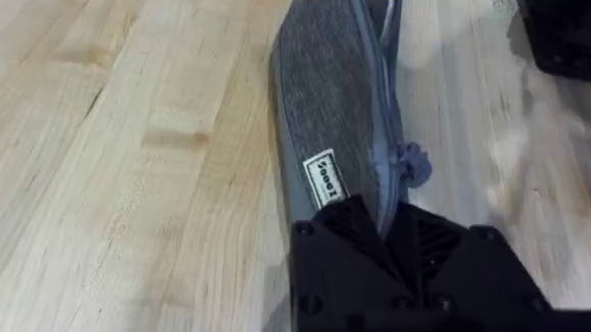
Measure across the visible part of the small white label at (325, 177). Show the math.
Actual size ≈ 1.8 cm
Edges: (310, 183), (339, 173)
Size in the image = √((339 - 310)² + (183 - 173)²) = 31 px
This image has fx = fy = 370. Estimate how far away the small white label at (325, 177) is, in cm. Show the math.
Depth = focal length · actual size / size in the image = 370 · 1.8 / 31 = 21.5 cm
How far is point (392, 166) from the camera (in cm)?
18.1
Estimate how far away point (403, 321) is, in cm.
11.3
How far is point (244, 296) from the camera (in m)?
0.222
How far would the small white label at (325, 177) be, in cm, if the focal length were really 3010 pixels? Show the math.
Depth = focal length · actual size / size in the image = 3010 · 1.8 / 31 = 174.8 cm
